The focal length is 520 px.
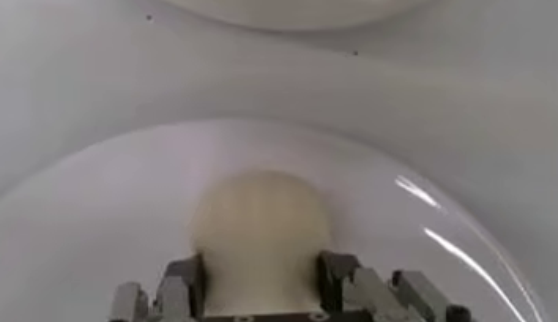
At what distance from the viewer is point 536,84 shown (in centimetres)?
30.0

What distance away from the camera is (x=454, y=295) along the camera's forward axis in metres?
0.257

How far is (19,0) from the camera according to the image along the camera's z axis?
0.257 metres

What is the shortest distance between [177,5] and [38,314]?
16.2cm

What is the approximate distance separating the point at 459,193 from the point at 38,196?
0.209 metres

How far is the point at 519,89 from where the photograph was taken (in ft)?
0.978

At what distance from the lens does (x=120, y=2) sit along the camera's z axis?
26.8cm

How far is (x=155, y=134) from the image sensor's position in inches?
9.26

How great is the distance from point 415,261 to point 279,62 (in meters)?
0.122

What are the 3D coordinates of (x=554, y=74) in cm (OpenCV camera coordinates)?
(15.4, -4.8, 30.3)

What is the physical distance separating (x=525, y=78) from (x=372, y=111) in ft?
0.301

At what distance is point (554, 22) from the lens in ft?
1.014

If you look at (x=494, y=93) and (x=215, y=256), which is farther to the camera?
(x=494, y=93)

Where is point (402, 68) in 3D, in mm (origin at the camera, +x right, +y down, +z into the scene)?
(67, -50, 289)

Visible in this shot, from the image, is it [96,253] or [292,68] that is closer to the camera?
[96,253]

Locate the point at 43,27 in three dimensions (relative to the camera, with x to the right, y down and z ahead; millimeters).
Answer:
(-122, -69, 257)

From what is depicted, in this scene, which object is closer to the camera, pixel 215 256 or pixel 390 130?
pixel 215 256

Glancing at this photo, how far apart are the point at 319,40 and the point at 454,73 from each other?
0.077 m

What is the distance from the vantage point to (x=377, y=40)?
29.0 cm

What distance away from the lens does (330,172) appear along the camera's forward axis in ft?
0.830

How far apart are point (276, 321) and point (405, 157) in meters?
0.146
